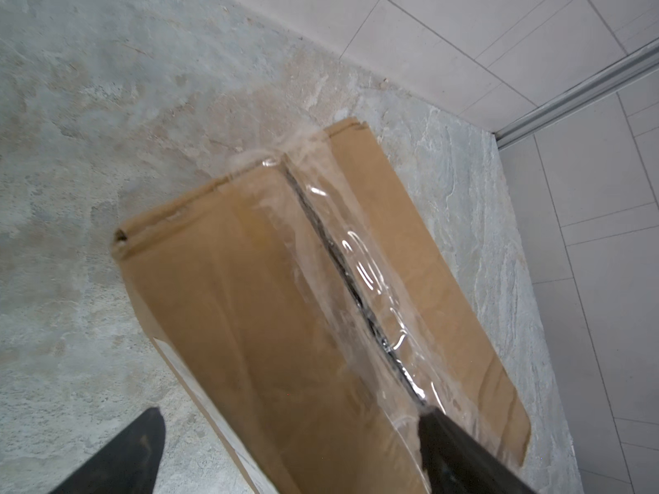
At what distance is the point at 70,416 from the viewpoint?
0.500ft

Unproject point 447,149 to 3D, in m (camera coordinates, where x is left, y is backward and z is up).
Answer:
(-0.206, -0.544, 0.162)

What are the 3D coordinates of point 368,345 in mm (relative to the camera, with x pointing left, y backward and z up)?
(-14, -106, -36)

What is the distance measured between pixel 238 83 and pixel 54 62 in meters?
0.159

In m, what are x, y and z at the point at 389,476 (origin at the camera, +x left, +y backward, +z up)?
(-0.020, -0.096, -0.075)

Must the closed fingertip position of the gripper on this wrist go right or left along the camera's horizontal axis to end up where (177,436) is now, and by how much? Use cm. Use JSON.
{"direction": "left", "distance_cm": 10.0}

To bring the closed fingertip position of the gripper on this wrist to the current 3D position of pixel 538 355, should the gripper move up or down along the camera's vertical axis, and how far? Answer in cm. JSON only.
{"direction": "down", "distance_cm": 13.1}

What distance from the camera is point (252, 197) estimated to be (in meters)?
0.093

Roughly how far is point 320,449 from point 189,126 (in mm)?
273

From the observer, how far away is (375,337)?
0.109m

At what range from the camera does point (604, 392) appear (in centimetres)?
57.1

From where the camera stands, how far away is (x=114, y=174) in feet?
0.672

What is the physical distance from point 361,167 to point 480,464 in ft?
0.352

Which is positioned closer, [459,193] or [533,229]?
[459,193]

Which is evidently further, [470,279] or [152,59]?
[470,279]

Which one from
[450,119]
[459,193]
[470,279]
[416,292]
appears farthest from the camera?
[450,119]

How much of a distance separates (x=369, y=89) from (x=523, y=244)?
483 mm

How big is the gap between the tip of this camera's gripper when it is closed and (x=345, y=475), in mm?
23

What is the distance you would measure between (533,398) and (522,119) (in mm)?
531

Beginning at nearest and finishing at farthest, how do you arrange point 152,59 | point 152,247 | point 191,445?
1. point 152,247
2. point 191,445
3. point 152,59

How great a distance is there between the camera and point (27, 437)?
5.43 inches

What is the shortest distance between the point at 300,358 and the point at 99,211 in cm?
20.6

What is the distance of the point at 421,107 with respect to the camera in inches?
20.74

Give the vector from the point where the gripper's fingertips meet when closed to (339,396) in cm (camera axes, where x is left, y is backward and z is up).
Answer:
(-1.7, -0.4, 0.8)

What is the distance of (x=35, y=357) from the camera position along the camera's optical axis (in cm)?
14.9

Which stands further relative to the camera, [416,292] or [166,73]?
[166,73]

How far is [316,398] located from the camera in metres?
0.089
